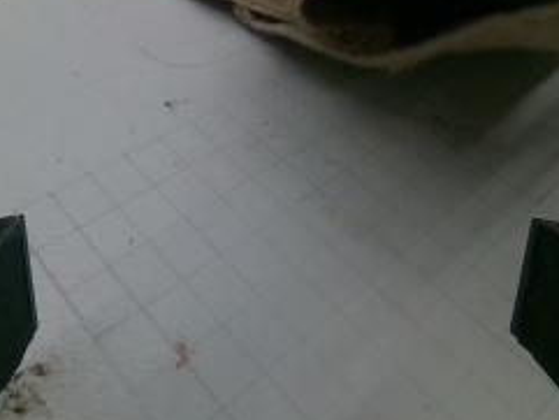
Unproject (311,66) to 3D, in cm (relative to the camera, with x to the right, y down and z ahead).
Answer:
(1.8, -8.5, 30.1)

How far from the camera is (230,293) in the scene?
0.641 ft

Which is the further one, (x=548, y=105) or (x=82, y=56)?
(x=548, y=105)

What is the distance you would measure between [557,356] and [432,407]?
99 mm

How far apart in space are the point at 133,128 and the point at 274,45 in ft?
0.367

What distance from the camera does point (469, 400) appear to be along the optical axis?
18.4 cm

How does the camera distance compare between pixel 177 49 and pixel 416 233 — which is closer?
pixel 416 233

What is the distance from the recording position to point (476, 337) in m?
0.201

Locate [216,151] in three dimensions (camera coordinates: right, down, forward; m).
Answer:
(-0.031, -0.028, 0.243)

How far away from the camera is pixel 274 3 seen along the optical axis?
0.303m

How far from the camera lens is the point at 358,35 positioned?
28.3cm

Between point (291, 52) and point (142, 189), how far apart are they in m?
0.138

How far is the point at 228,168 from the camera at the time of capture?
9.36 inches

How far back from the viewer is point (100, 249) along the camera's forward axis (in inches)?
7.80

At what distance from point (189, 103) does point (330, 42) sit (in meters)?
0.086

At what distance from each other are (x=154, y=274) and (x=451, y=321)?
0.384ft

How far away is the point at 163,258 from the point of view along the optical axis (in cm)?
20.0

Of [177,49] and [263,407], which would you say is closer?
[263,407]

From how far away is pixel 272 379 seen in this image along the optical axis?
0.579 feet

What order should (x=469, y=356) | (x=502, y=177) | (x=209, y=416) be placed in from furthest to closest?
(x=502, y=177), (x=469, y=356), (x=209, y=416)

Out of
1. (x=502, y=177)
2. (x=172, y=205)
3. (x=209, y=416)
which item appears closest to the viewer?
(x=209, y=416)

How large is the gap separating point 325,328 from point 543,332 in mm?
105

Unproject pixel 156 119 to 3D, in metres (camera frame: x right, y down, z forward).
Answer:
(-0.063, -0.046, 0.251)
